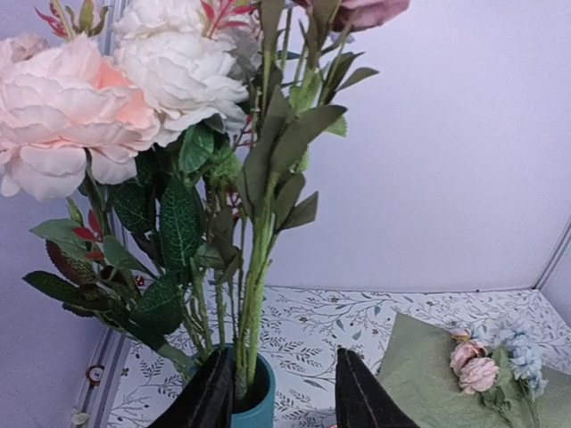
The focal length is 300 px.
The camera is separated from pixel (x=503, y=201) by 58 cm.
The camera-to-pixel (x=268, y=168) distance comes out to 15 cm.
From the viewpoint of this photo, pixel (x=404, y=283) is 66 cm away.
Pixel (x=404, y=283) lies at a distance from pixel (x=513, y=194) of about 34 cm.
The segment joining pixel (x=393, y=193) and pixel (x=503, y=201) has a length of 31 cm.
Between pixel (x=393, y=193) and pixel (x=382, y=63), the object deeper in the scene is pixel (x=393, y=193).
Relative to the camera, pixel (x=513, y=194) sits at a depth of 57 cm.
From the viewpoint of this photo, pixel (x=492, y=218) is 60 cm away.
